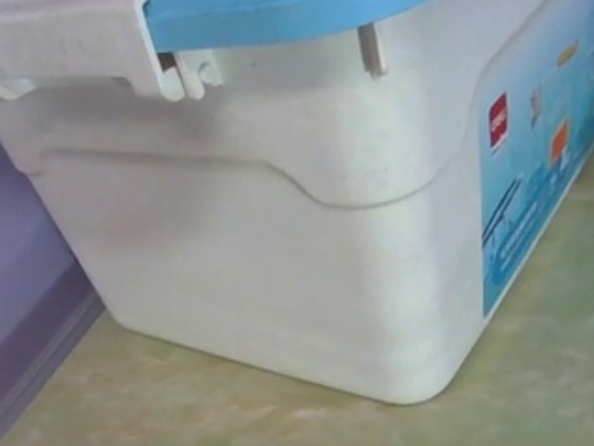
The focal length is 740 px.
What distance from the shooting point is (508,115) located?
0.283 meters

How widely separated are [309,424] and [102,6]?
180 millimetres

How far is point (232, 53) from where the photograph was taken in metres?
0.214

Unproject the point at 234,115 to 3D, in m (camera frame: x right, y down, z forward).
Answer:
(-0.020, -0.033, 0.231)

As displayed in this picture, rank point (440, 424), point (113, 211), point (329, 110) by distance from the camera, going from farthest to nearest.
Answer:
1. point (113, 211)
2. point (440, 424)
3. point (329, 110)

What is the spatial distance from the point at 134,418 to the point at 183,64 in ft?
0.594

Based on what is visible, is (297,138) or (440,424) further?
(440,424)

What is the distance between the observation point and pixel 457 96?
0.780ft

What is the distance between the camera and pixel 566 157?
36.5 centimetres

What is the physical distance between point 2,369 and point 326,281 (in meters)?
0.263

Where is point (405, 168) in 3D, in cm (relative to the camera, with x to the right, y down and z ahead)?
(3.1, -1.6, 22.6)

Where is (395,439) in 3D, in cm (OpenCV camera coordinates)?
(3.8, 8.3, 28.4)

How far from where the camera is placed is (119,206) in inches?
11.93

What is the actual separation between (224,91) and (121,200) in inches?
3.66

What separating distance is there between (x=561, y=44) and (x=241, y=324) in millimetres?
174

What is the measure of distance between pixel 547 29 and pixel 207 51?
152mm

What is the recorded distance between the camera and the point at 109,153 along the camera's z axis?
281 millimetres

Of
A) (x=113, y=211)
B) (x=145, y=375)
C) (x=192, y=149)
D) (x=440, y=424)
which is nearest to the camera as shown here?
(x=192, y=149)

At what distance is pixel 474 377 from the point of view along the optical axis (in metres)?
0.302

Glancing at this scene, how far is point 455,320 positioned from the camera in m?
0.283

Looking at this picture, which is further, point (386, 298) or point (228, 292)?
point (228, 292)

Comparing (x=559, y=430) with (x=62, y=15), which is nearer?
(x=62, y=15)

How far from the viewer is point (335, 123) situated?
0.704 ft
